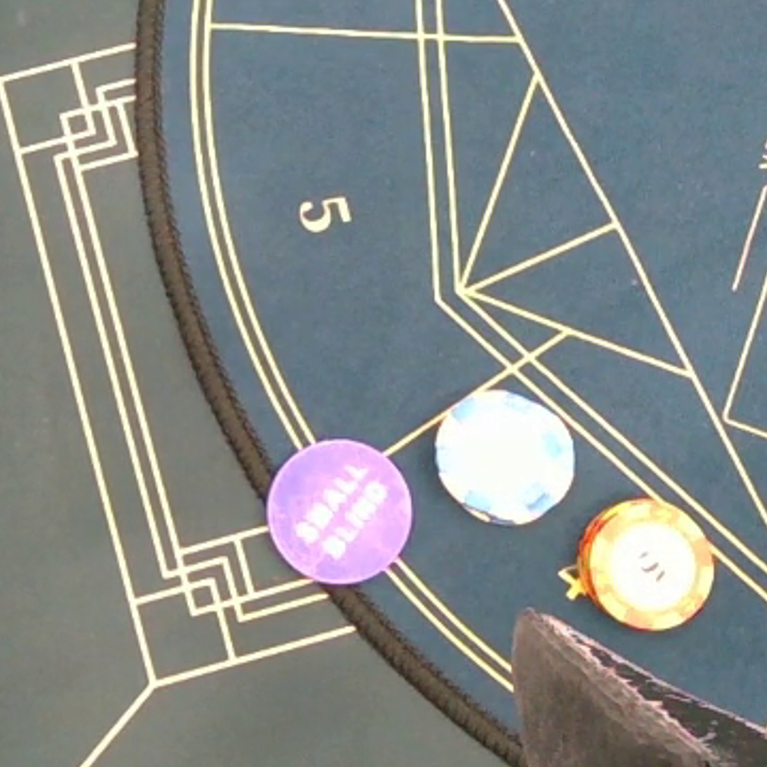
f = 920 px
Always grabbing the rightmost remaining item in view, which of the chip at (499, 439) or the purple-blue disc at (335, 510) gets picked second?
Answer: The purple-blue disc.
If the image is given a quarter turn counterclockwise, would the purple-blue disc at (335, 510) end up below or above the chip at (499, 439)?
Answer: Below.
